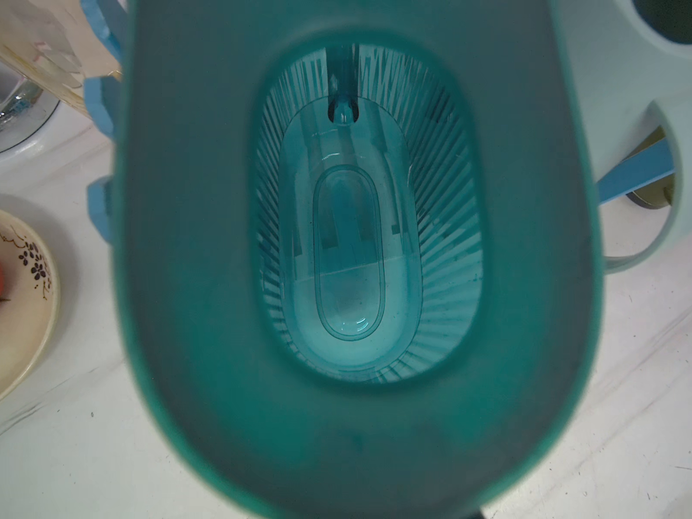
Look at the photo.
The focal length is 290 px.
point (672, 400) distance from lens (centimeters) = 25.4
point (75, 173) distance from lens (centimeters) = 26.3
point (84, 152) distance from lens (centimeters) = 26.6
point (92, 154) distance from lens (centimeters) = 26.6
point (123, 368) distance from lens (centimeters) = 24.1
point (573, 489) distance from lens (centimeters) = 23.9
